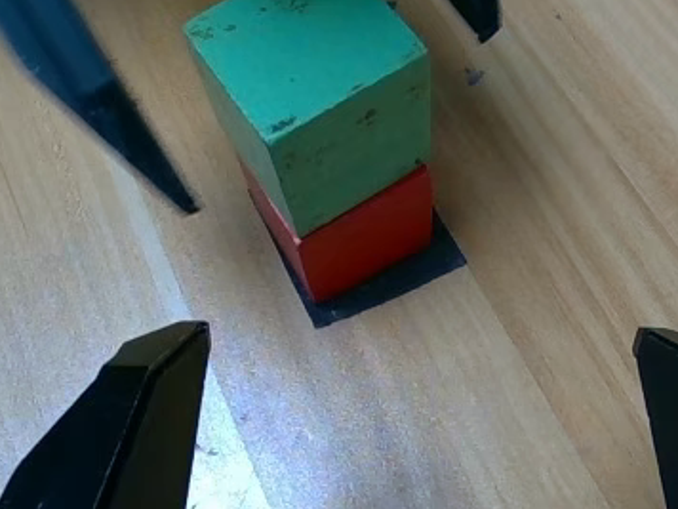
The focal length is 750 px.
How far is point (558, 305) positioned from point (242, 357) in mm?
91

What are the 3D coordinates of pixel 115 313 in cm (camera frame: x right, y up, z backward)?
(-6.7, -1.8, -22.7)

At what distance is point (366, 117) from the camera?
0.17 meters

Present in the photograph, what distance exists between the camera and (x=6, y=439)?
211 mm

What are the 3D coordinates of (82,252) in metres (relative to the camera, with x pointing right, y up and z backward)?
(-0.081, 0.000, -0.239)

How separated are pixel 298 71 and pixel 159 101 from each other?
0.11 m

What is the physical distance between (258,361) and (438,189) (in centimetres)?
7.7

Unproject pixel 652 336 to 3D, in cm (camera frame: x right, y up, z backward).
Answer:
(5.2, -1.4, -12.2)

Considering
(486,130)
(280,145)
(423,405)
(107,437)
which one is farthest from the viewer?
(486,130)

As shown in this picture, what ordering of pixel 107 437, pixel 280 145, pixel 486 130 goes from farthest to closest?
pixel 486 130 > pixel 280 145 > pixel 107 437

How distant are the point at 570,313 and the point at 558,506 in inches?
2.11

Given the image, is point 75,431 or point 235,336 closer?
point 75,431

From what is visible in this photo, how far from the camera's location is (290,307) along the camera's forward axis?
22.2cm

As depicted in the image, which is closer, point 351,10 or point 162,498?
point 162,498

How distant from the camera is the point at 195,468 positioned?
0.20m

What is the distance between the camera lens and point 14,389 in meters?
0.22

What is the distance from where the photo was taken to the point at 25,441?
0.21m

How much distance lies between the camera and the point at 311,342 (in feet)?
0.71

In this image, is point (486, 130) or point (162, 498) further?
point (486, 130)

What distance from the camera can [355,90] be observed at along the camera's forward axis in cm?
16.3

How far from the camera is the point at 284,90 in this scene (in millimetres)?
167

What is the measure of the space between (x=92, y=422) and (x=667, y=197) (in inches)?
7.25

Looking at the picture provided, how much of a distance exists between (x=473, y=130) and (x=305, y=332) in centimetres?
8.6
